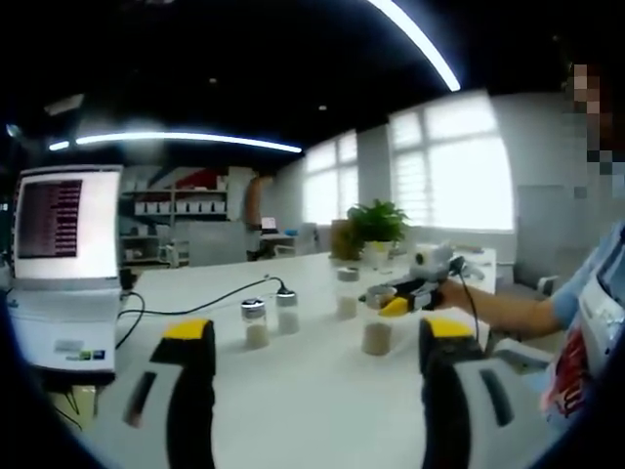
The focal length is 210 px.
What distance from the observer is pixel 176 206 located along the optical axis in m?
4.026

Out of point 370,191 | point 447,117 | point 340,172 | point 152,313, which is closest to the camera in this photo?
point 152,313

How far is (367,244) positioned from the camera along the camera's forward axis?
111.6cm

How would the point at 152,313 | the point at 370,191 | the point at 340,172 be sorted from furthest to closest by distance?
the point at 340,172 → the point at 370,191 → the point at 152,313

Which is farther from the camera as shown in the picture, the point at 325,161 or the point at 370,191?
the point at 325,161

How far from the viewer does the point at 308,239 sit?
112.75 inches

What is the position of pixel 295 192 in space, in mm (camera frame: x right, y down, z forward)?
(-550, -942, 4889)

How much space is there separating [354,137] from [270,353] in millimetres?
3626

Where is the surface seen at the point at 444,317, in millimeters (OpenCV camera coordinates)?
(328, 221, 418)

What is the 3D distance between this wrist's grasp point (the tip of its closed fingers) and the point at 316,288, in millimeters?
620

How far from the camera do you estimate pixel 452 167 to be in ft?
6.683

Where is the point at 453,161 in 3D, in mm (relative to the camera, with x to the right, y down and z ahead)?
(1685, -868, 2013)

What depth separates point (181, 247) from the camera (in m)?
1.949

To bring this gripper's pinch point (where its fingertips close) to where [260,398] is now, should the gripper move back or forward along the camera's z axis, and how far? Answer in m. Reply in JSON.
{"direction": "forward", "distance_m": 0.082}

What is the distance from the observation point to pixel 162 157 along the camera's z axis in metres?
3.843

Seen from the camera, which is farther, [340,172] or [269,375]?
[340,172]

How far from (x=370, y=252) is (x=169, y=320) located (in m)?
0.983

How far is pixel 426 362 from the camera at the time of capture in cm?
6.9

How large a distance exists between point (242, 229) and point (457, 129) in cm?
270.3

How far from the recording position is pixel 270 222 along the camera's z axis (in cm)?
363.6

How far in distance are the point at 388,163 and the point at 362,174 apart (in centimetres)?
51.3

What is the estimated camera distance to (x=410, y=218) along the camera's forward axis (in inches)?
101.43

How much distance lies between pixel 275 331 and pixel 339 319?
6.41 inches

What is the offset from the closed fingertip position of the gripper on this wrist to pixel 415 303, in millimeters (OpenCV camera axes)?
(167, 71, 176)

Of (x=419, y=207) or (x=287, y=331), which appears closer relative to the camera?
(x=287, y=331)

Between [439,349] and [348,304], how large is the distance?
1.454 ft

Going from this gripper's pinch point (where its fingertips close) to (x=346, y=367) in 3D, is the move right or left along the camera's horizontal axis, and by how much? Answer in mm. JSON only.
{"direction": "right", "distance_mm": 50}
